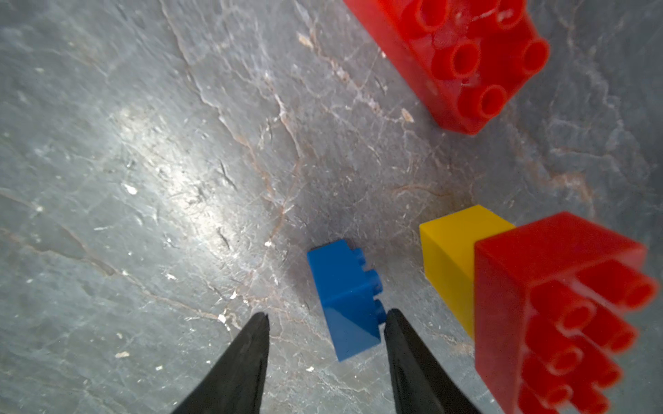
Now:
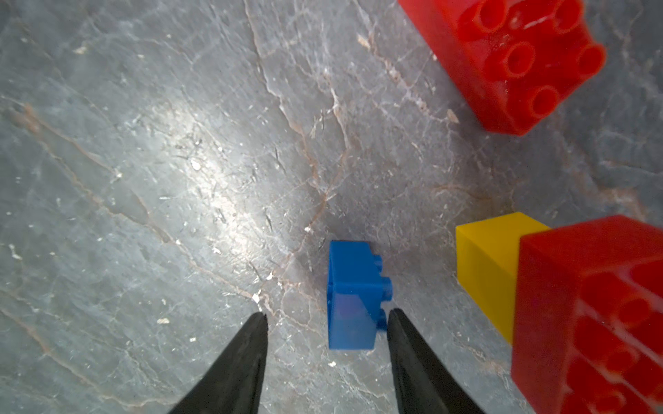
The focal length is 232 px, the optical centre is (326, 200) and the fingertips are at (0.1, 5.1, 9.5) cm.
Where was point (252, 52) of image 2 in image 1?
[179, 58]
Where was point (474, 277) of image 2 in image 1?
[439, 274]
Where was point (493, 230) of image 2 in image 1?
[453, 229]
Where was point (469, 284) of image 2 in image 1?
[434, 279]
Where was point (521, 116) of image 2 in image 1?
[472, 117]
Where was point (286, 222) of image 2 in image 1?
[244, 239]
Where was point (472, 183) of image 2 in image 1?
[432, 181]
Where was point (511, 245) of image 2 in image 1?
[468, 248]
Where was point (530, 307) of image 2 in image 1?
[487, 307]
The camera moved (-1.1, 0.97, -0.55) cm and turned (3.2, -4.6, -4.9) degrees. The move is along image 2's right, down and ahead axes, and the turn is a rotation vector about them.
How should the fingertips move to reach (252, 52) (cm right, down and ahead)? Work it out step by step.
In image 1: (179, 58)
Lens distortion: small
Corrected for the turn = (179, 58) rotated by (-3.2, 4.6, 4.9) degrees = (219, 71)
Parallax in x = 219 - 252 = -33 px
Pixels from centre = 219 - 326 = -107 px
Depth = (focal length × move right - pixels from centre × move ahead) / parallax = (232 × (-1.1) - (-107) × (-0.55)) / (-33) = (-255.2 - 58.85) / (-33) = -314.05 / (-33) = 9.5 cm
Right of the camera ≈ -3.0 cm
Down from the camera ≈ -5.7 cm
Offset = (right, down, depth) - fingertips = (-3.0, -5.7, 9.5) - (0.1, 5.1, 9.5) = (-3.1, -10.8, 0.0) cm
Would the fingertips close on that exact spot? no
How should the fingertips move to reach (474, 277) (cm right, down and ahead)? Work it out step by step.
In image 1: (439, 274)
Lens distortion: small
Corrected for the turn = (439, 274) rotated by (-3.2, 4.6, 4.9) degrees = (458, 303)
Parallax in y = 303 - 277 = 26 px
Pixels from centre = 303 - 200 = 103 px
Depth = (focal length × move down - pixels from centre × move ahead) / parallax = (232 × 0.97 - 103 × (-0.55)) / 26 = (225.04 - (-56.65)) / 26 = 281.69 / 26 = 10.8 cm
Right of the camera ≈ 6.9 cm
Down from the camera ≈ 3.4 cm
Offset = (right, down, depth) - fingertips = (6.9, 3.4, 10.8) - (0.1, 5.1, 9.5) = (6.8, -1.7, 1.3) cm
Would the fingertips close on that exact spot? no
